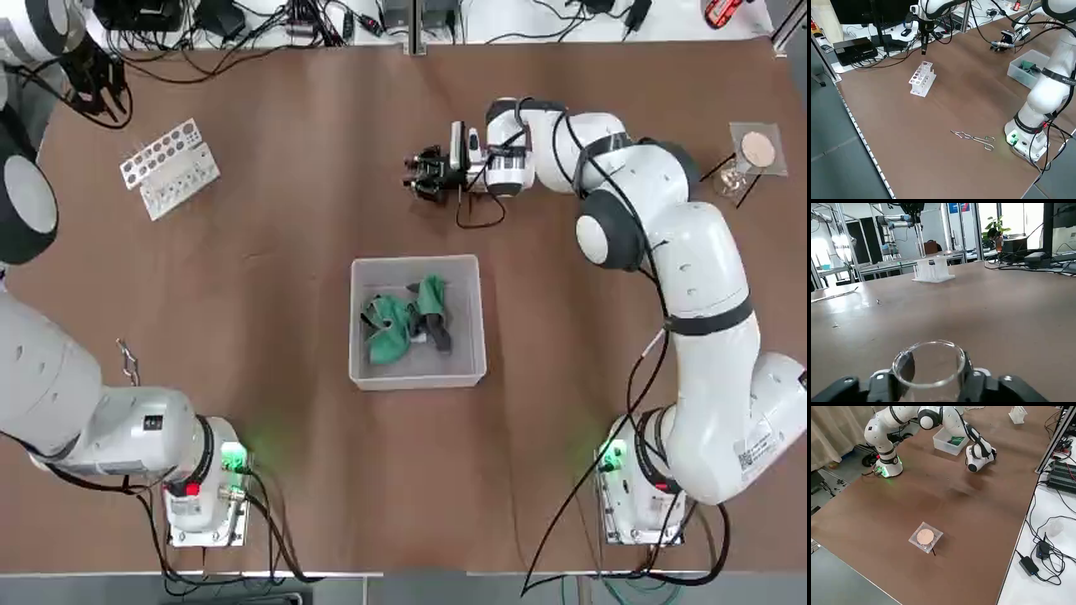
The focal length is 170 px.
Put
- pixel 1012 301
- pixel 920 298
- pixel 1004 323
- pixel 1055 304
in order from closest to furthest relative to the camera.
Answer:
pixel 1004 323 < pixel 1055 304 < pixel 1012 301 < pixel 920 298

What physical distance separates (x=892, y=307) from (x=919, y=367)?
36.7cm

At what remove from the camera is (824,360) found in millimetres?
261

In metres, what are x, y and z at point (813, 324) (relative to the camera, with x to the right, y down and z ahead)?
(-0.340, 0.056, 0.452)

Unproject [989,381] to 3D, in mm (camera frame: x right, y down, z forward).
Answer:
(29, 50, 108)

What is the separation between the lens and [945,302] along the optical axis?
454 millimetres

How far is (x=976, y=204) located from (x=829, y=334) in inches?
46.05

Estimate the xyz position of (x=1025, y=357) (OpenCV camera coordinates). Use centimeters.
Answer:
(9.2, 6.3, 19.2)

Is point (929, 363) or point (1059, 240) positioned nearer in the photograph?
point (929, 363)

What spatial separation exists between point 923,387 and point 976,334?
0.17 meters

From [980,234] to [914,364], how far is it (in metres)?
1.21

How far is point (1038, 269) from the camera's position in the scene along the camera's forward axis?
659 millimetres

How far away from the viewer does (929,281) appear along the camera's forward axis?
2.430 feet

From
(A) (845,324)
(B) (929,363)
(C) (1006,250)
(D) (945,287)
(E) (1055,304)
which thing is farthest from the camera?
(C) (1006,250)

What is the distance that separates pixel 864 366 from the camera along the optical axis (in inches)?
8.97

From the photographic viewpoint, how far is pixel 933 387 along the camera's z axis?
0.11 meters

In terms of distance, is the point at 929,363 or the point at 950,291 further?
the point at 950,291

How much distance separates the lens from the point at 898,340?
282 millimetres

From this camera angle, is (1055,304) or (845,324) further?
(845,324)

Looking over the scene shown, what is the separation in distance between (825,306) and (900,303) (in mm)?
335

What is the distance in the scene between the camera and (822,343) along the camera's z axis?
32.3 centimetres

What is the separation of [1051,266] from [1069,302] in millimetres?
416

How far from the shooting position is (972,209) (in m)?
1.17
